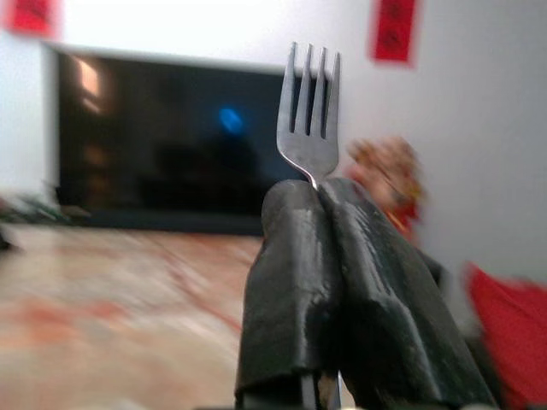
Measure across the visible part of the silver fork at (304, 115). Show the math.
Physical size ≈ 2.1 cm
Endpoints: (278, 115), (337, 116)
Size in pixels = sqrt((337 - 278)^2 + (116 - 115)^2) = 59 px
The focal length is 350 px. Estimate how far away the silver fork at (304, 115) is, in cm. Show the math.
Distance = focal length * physical size / size in pixels = 350 * 2.1 / 59 = 12.5 cm
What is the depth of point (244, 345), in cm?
6.4
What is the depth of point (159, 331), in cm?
43.4
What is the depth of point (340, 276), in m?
0.063
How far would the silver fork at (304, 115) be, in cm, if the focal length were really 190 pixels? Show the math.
Distance = focal length * physical size / size in pixels = 190 * 2.1 / 59 = 6.8 cm
